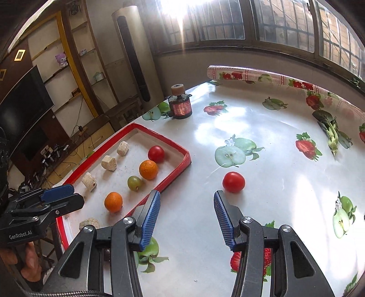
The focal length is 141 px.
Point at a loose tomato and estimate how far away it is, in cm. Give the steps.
Position in the image: (234, 182)
Edge pixels: (229, 192), (238, 172)
Size in pixels = sqrt((238 - 229)**2 + (192 - 172)**2) = 22 px
Physical size ~ 3.2 cm
Distance = focal length * physical size / size in pixels = 141 * 3.2 / 22 = 20.5 cm
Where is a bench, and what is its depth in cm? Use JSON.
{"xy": [262, 137], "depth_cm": 27.3}
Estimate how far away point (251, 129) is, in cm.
29.7
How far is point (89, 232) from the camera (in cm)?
6.1
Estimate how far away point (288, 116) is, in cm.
30.6
